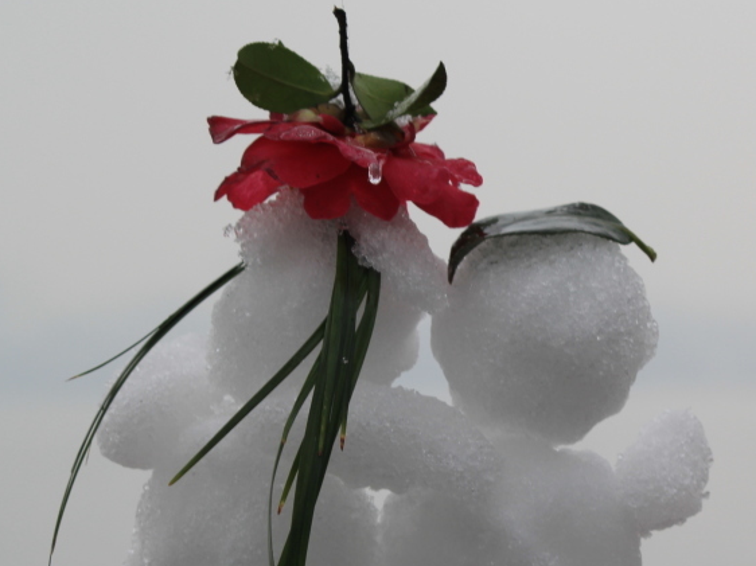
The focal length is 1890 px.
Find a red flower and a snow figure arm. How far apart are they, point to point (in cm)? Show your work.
Red flower: at (347, 167), depth: about 58.6 cm
Snow figure arm: at (412, 444), depth: about 58.2 cm
Gap in the image plane: about 8.8 cm
Depth gap = 58.6 - 58.2 = 0.4 cm
Total distance = sqrt(gap in the image plane^2 + depth gap^2) = sqrt(8.8^2 + 0.4^2) = 8.8 cm
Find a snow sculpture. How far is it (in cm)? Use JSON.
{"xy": [522, 498], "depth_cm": 60.2}
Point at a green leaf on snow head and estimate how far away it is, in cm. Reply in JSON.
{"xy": [545, 226], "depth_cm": 60.4}
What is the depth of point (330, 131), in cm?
59.6
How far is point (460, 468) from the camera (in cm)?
58.5
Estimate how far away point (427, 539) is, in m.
0.60
